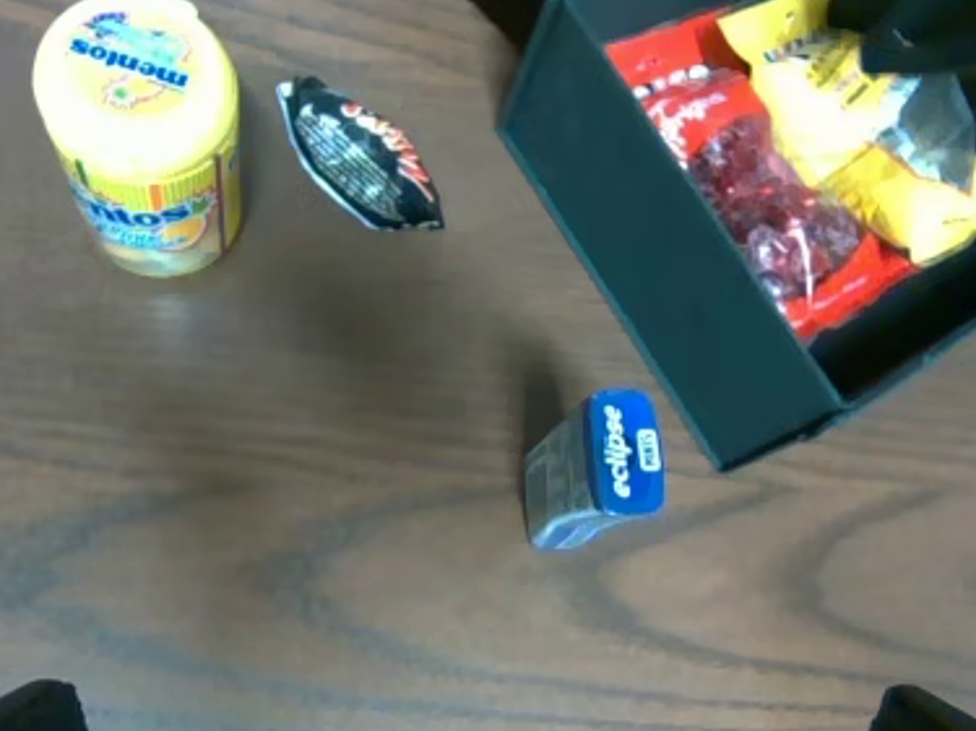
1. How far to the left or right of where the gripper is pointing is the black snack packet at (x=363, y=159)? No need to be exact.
0.04 m to the left.
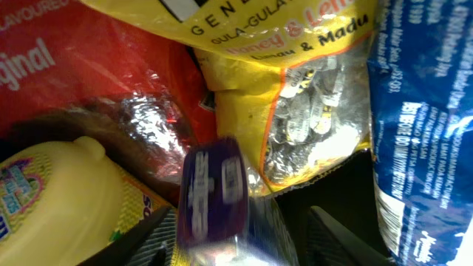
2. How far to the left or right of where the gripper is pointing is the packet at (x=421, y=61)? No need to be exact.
0.04 m to the right.
